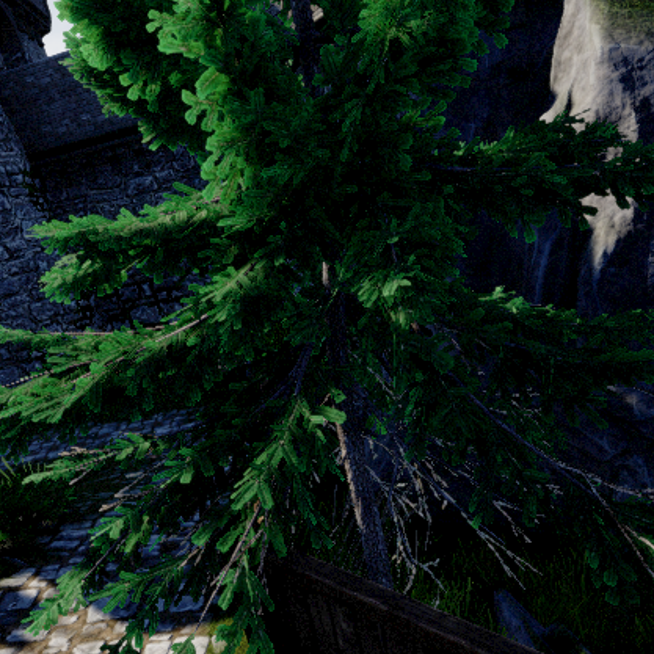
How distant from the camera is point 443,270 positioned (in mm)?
2351

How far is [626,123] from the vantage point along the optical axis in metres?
6.15

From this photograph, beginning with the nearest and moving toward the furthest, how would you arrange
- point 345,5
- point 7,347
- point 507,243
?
point 345,5 → point 507,243 → point 7,347

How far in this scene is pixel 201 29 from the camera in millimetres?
2070

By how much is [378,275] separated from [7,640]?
16.7ft

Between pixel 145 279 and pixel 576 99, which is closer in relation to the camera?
pixel 576 99

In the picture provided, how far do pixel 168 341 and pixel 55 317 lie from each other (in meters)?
13.7

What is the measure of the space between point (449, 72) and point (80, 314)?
53.3ft

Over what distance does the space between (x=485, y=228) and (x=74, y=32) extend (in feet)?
20.8

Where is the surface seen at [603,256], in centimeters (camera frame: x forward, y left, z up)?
(607, -315, 80)

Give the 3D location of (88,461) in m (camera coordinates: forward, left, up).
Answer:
(4.08, 2.03, -1.15)

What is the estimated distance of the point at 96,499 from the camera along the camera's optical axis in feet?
26.7

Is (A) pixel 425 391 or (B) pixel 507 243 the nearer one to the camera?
(A) pixel 425 391

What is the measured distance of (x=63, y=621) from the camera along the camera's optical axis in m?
4.78

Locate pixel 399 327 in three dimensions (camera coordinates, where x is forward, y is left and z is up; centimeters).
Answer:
(381, -52, 0)

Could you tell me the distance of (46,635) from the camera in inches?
180

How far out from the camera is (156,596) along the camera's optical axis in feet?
8.96

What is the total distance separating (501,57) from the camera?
811cm

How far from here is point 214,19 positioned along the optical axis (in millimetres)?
1966

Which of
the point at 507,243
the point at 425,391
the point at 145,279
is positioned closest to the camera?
the point at 425,391

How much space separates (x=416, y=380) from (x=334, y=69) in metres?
1.80

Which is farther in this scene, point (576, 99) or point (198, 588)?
point (576, 99)

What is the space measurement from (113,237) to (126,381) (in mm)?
1250
